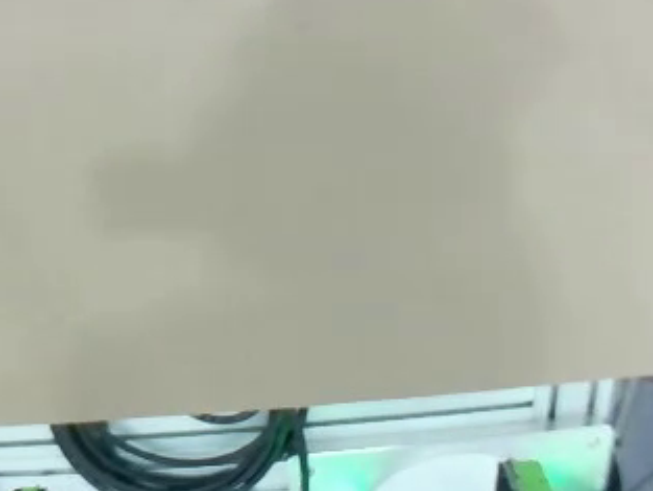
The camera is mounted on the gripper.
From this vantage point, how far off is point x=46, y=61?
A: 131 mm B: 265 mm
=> B
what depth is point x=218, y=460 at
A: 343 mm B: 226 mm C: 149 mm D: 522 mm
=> D
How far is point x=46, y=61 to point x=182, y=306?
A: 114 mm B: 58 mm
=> A
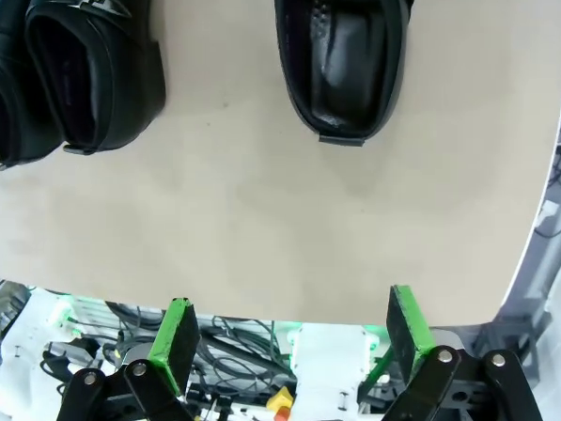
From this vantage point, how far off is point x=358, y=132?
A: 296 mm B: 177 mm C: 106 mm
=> B
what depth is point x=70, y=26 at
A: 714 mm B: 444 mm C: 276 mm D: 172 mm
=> D
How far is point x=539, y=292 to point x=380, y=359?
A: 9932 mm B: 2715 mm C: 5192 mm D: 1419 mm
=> D
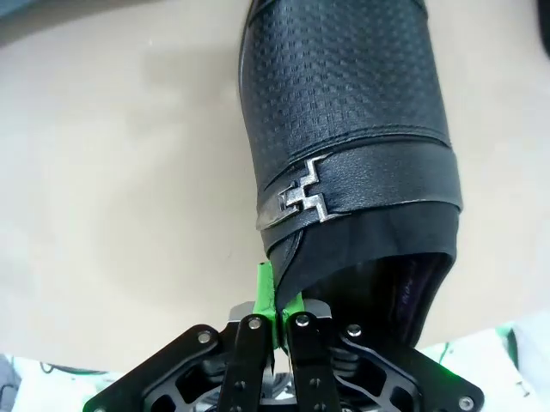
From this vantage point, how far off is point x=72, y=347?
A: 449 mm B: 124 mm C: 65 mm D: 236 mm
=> D
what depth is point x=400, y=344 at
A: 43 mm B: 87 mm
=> B
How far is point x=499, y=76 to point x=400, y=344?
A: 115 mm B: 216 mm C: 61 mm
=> B
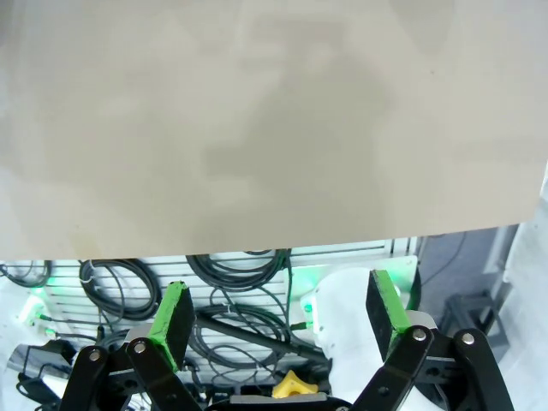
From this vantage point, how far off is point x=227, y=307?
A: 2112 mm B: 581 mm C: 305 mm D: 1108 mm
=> B
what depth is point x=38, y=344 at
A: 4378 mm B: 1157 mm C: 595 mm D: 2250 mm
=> C
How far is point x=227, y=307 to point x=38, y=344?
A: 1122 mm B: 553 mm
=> B
